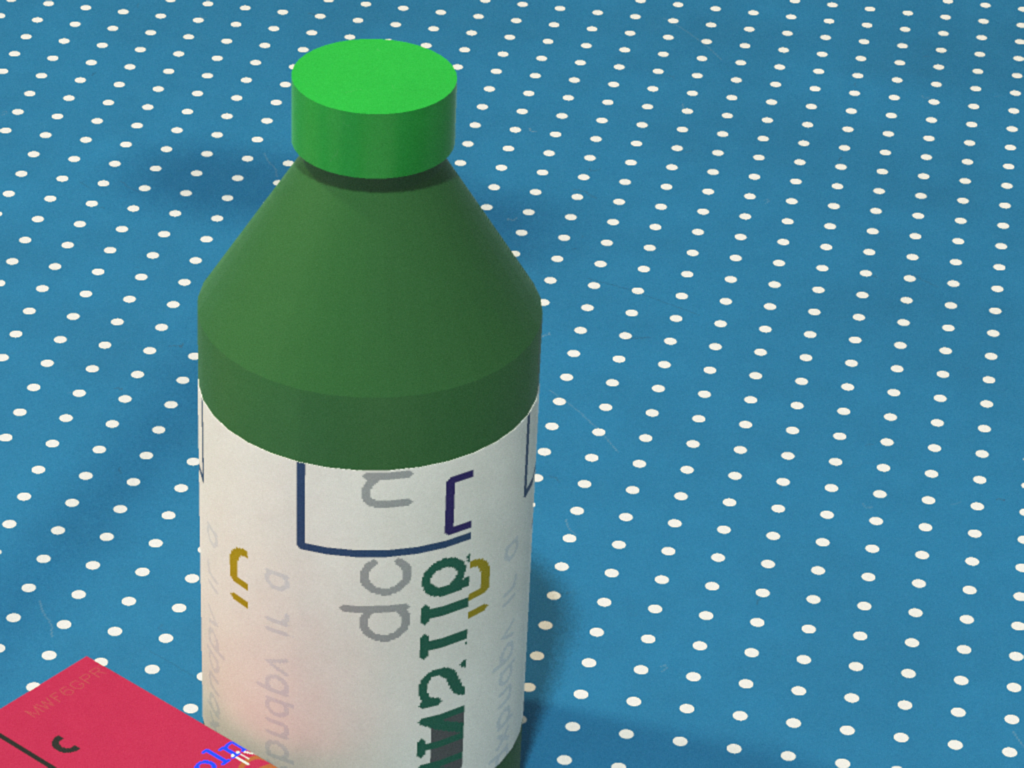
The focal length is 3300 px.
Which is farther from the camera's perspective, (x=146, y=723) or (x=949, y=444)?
(x=949, y=444)

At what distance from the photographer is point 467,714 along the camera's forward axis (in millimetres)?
644

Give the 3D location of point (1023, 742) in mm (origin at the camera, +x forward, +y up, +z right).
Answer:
(697, -76, 108)

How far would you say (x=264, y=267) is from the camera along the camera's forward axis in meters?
0.60

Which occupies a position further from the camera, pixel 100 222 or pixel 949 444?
pixel 100 222

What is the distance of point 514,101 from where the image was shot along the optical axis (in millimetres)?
937

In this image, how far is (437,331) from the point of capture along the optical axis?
599 millimetres

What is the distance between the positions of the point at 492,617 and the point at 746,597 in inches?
4.55

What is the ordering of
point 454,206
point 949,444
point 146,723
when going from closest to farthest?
point 454,206 → point 146,723 → point 949,444

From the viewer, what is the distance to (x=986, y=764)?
690 millimetres

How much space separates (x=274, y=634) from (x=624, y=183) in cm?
29.7

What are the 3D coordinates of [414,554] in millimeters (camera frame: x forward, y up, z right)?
(616, -32, -18)

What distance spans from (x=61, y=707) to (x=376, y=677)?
0.222ft

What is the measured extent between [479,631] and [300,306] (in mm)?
79

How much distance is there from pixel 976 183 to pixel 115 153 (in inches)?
9.29

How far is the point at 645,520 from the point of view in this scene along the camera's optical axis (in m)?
0.76

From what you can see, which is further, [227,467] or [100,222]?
[100,222]

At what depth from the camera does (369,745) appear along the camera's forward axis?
2.094ft

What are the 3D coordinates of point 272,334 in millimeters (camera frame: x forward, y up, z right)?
(600, 9, -44)

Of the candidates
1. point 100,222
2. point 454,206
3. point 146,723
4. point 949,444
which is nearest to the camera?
point 454,206

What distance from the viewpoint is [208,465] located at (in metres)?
0.63

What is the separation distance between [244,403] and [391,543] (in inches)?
1.49

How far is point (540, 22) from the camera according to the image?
0.98 meters
